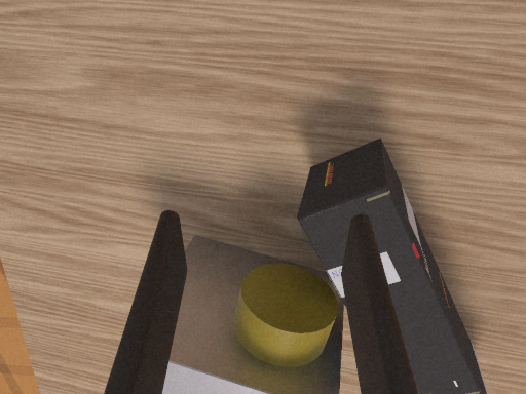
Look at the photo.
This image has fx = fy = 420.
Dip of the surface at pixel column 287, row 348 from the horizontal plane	11°
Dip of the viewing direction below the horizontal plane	61°
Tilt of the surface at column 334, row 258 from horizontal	0°
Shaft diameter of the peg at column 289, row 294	4.5 cm
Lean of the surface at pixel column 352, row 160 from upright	0°
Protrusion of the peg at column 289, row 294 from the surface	2.1 cm
